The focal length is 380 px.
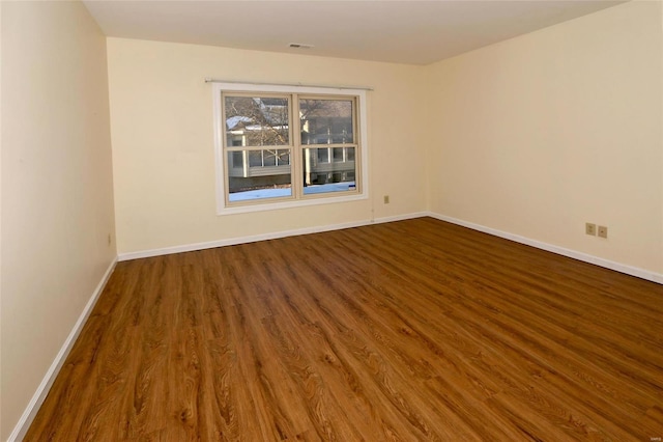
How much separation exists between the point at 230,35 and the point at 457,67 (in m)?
3.03

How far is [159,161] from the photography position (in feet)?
14.0

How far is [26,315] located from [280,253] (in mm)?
2683

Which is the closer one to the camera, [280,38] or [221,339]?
[221,339]

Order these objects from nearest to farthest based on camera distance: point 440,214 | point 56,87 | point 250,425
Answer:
point 250,425, point 56,87, point 440,214

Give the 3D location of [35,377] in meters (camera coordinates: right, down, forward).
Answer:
(-1.42, 0.75, 1.82)

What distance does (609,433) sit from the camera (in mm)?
1570

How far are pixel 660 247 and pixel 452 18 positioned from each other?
8.93ft

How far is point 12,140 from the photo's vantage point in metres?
1.71

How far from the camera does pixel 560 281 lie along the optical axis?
3.28m

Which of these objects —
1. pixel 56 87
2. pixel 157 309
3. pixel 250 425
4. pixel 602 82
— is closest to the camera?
pixel 250 425

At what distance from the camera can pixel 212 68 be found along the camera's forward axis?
14.4 ft

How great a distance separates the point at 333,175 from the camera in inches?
217

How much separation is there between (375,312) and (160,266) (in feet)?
8.01

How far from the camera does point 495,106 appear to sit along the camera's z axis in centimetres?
466

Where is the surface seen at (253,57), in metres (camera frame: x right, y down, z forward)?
(-0.95, -1.98, 4.59)

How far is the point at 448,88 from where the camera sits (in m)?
5.39

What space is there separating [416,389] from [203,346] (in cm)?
131

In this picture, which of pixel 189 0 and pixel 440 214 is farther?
pixel 440 214

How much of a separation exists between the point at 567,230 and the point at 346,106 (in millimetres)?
3225

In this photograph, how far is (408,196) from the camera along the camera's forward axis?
596 cm

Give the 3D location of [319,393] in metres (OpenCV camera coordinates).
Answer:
(-0.06, 0.86, 1.88)

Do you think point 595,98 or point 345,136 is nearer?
point 595,98
